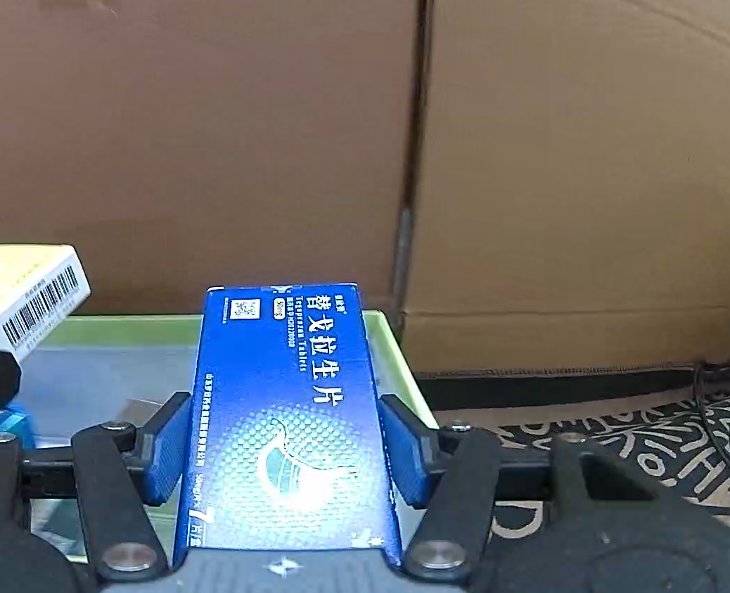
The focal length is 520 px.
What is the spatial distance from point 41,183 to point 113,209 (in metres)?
0.045

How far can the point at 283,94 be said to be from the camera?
0.268 meters

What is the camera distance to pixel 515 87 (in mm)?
311

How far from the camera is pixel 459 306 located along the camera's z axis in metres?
0.371

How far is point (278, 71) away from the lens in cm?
26.1

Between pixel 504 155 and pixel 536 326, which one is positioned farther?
pixel 536 326

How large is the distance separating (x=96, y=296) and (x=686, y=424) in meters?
0.465

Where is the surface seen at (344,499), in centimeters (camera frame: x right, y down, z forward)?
(-0.3, 3.6, 8.9)

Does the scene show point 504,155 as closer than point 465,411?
Yes

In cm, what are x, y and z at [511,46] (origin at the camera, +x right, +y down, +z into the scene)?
(9.8, -15.6, 29.7)

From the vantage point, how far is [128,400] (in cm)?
28.2

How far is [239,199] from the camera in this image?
0.937 feet

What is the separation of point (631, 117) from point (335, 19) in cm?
24.2

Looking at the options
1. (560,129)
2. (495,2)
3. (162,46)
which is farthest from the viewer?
(560,129)

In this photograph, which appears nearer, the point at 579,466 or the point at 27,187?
the point at 579,466

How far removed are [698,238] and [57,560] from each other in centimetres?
54.2

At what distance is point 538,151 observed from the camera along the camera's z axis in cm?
33.7

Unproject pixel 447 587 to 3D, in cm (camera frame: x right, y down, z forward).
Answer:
(1.1, 3.6, 5.7)

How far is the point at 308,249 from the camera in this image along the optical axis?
314 millimetres

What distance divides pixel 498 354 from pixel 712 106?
11.93 inches

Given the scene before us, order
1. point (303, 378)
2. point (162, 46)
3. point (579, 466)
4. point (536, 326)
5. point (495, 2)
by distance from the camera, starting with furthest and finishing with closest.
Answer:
point (536, 326) > point (495, 2) > point (162, 46) > point (303, 378) > point (579, 466)

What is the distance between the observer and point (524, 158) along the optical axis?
0.336 metres

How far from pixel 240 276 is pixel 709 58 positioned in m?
0.434
